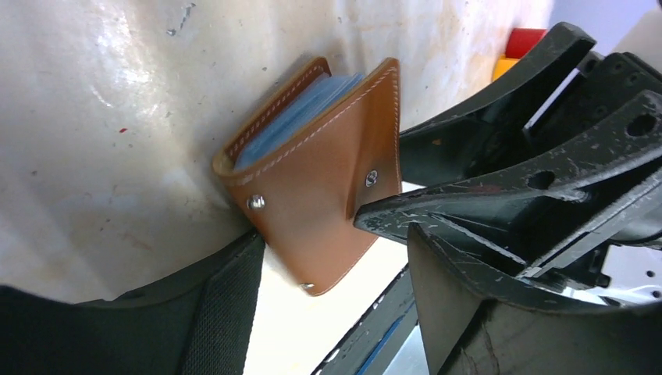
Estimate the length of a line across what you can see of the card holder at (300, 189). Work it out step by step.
True size ≈ 8.3 cm
Edge pixels: (260, 233), (399, 94)
Apparent size = √((399 - 260)² + (233 - 94)²) = 197 px
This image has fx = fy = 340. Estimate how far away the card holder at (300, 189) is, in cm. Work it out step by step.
Distance = focal length · true size / apparent size = 340 · 8.3 / 197 = 14.3 cm
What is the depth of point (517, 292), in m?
0.075
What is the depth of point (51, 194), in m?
0.086
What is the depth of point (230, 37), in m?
0.112
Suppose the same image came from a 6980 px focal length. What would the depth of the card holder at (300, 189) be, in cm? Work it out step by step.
Distance = focal length · true size / apparent size = 6980 · 8.3 / 197 = 294.1 cm
